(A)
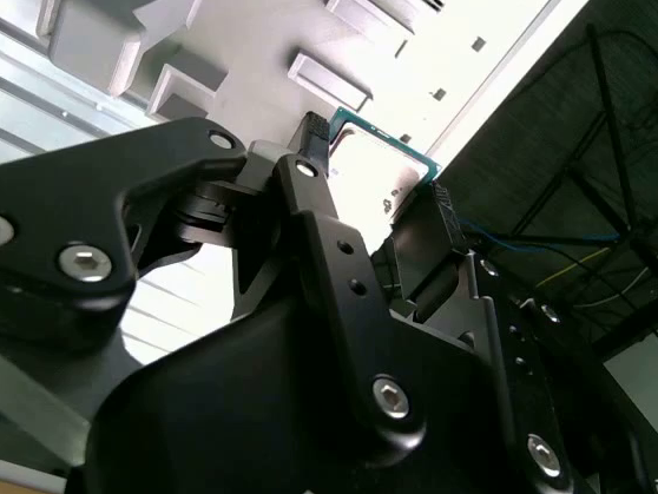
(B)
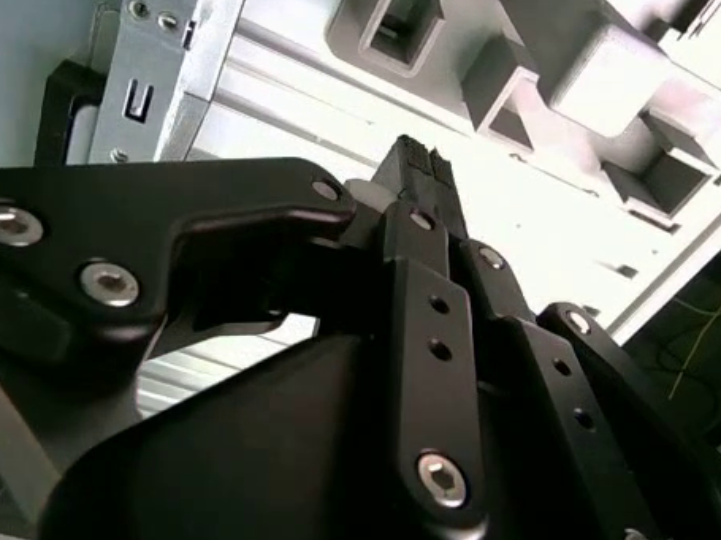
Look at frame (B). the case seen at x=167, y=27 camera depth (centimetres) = 15
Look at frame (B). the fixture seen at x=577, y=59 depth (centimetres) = 19
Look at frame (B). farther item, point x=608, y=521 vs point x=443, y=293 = point x=443, y=293
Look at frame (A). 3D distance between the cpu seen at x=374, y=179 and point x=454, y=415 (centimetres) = 9
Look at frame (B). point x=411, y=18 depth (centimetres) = 30
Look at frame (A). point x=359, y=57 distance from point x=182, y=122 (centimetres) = 23
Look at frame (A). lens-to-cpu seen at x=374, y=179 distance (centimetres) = 15
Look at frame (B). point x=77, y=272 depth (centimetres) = 7
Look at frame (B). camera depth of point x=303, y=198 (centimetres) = 11
